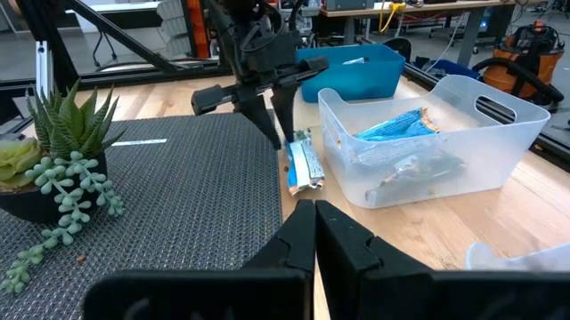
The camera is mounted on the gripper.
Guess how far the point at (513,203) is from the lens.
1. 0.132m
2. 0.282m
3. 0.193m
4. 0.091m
2
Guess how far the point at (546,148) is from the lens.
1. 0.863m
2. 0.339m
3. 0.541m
2
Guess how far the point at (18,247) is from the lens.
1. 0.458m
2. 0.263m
2
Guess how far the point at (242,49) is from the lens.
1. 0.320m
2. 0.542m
1
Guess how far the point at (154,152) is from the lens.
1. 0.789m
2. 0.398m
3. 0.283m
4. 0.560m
2
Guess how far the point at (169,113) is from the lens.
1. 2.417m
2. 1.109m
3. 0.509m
3
